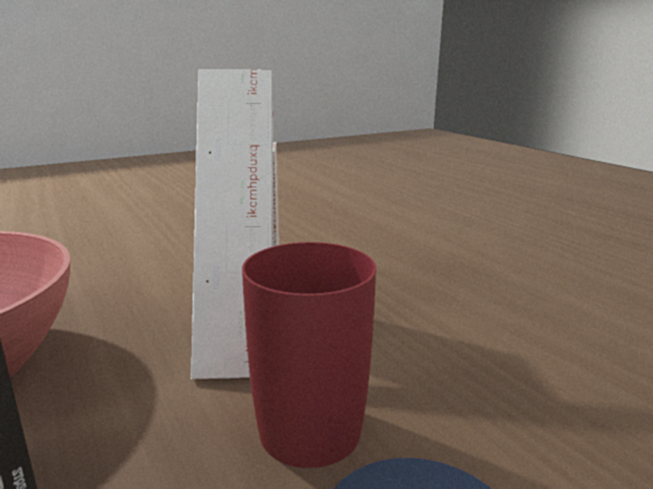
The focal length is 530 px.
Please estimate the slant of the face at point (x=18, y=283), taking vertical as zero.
32 deg.
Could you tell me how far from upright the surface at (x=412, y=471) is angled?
90 deg.
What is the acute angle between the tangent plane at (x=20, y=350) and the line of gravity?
32 deg.
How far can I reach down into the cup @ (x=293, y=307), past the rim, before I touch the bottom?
9.0 centimetres.
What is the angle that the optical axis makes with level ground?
21 deg.
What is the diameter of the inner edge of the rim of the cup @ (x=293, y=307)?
5.9 centimetres.
